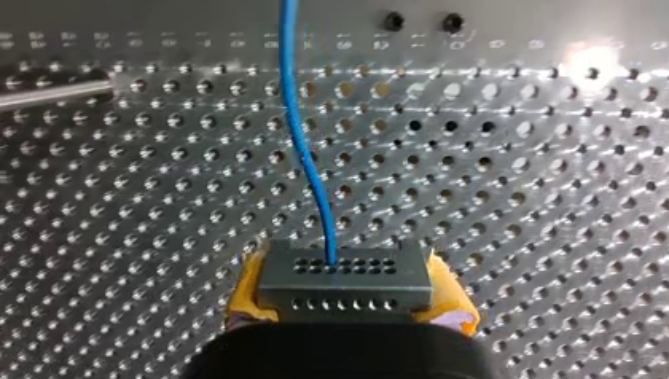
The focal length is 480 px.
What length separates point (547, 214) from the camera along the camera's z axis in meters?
0.277

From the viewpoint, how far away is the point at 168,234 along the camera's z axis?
1.023 feet

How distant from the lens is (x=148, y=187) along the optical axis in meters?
0.303

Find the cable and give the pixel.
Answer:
(306, 150)

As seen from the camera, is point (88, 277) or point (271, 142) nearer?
point (271, 142)

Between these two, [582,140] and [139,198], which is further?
[139,198]

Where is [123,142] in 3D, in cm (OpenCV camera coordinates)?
(-12.9, -2.9, 29.6)

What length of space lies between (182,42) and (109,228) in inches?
5.19

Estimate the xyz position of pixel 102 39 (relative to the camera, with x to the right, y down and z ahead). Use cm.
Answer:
(-13.2, -8.6, 27.8)

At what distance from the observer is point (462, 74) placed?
0.260 m

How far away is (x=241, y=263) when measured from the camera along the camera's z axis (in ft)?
1.026

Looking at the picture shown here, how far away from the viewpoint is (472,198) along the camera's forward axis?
0.918ft

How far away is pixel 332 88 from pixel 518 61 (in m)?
0.100

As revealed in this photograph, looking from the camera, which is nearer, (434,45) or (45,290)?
(434,45)

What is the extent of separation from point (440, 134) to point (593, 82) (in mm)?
82

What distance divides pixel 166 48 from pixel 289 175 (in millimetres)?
99

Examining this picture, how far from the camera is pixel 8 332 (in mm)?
352

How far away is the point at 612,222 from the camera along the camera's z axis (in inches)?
10.78
